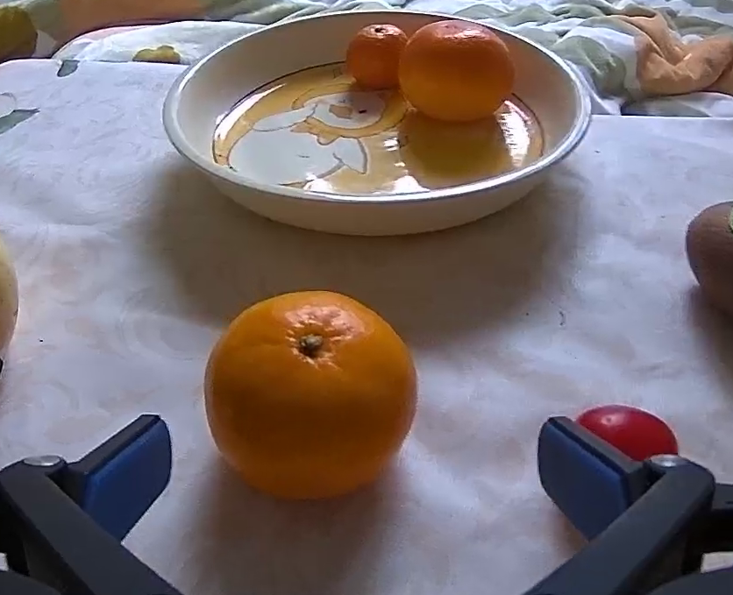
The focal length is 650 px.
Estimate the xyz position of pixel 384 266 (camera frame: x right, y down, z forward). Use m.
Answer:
(0.007, -0.012, 0.245)

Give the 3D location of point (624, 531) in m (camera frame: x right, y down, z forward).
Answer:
(0.032, 0.029, 0.073)

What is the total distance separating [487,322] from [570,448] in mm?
105

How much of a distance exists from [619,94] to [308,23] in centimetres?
48.8

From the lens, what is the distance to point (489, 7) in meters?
0.922

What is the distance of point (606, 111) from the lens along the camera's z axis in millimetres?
652

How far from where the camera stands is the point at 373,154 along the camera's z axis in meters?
0.293

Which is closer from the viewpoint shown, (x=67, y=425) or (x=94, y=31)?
(x=67, y=425)

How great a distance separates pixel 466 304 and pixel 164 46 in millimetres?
681

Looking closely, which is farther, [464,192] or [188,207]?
[188,207]

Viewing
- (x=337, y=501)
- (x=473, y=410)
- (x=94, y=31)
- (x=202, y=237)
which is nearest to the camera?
(x=337, y=501)

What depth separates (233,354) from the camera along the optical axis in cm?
16.3

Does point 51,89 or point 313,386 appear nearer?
point 313,386

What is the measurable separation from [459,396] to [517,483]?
0.115 ft

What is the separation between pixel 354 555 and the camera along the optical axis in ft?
0.542

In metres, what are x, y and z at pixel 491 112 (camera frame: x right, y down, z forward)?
(0.059, -0.087, 0.296)

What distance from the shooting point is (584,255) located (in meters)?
0.248

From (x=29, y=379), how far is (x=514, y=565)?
0.171 metres

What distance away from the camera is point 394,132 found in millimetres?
306

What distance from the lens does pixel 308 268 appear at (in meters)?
0.247

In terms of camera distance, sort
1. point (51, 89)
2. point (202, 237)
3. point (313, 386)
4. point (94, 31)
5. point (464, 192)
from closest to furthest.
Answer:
1. point (313, 386)
2. point (464, 192)
3. point (202, 237)
4. point (51, 89)
5. point (94, 31)

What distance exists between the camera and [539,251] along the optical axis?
0.819ft

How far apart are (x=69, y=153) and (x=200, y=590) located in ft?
0.819
